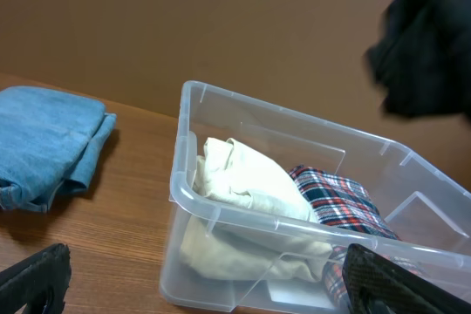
(1) Judging by the photo, are the gripper fingertips left of the white garment at [242, 180] or right of it?
Solution: Left.
(2) To reach the blue garment at [15, 144], which vertical direction in the picture must the container at [436, 215] travel?
Solution: Up.
(3) Which way do we move the blue garment at [15, 144] to line it up with the gripper, right or left in the photo?
Solution: Right.
(4) Hey, are your fingertips off to the left of the container at [436, 215]?
Solution: Yes.
(5) Is 0.1 meters forward too short, in the sense that the gripper's fingertips would stop short of the blue garment at [15, 144]?
Solution: Yes.
